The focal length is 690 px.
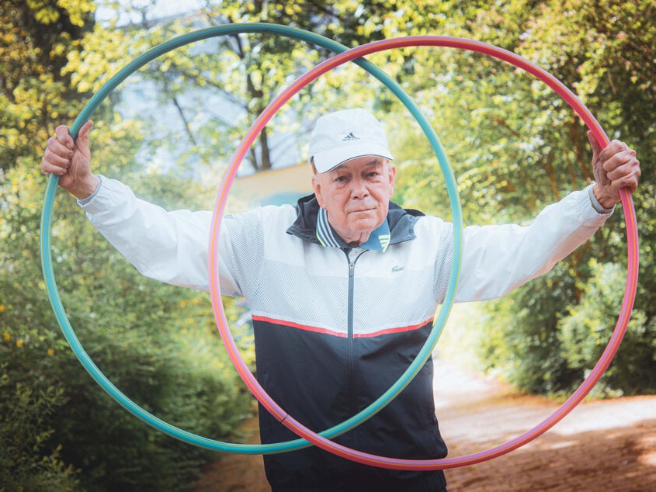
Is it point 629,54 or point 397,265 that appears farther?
point 629,54

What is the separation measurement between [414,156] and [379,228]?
58.7 ft

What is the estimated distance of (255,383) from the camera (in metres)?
2.86

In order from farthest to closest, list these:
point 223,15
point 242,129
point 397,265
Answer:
point 242,129, point 223,15, point 397,265

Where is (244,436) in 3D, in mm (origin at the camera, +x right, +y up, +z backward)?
(-1033, -2349, -8554)

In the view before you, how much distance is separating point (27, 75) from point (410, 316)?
9117 millimetres

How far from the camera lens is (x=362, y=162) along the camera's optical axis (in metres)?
3.09

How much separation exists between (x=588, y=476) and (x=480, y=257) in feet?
11.8

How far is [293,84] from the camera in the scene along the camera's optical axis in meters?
3.29

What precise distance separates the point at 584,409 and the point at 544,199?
308 cm

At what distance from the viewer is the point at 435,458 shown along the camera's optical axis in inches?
117

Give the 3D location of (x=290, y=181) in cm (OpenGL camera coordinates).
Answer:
(-83, 145, -1551)

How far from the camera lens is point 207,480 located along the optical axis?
7.22 metres

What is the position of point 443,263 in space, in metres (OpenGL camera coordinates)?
(0.52, -0.08, -3.12)

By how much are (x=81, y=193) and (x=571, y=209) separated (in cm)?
208

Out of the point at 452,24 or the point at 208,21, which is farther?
the point at 208,21

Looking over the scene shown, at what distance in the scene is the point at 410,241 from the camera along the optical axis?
121 inches

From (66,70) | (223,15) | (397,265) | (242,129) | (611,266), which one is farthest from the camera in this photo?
(242,129)

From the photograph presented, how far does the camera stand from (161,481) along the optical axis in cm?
619

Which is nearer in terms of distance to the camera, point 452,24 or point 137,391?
point 137,391

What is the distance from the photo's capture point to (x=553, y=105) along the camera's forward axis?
8.54 m

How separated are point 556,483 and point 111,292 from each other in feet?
15.5

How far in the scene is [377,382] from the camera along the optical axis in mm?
2880
